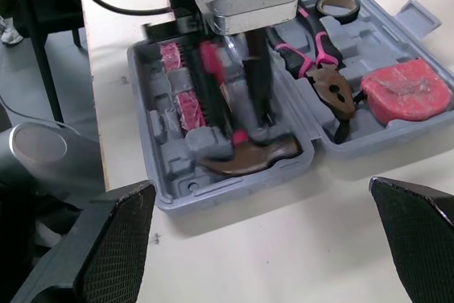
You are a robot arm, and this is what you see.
Edge to edge, the red tape measure seen at x=405, y=90 spans 60 mm.
Between the pliers seen at x=331, y=90 and the tape roll seen at x=337, y=3, the one that comes first in depth is the pliers.
The red tape measure seen at x=405, y=90 is at a depth of 241 mm.
The vector from the pliers seen at x=331, y=90 to the red tape measure seen at x=405, y=90 has a length of 56 mm.
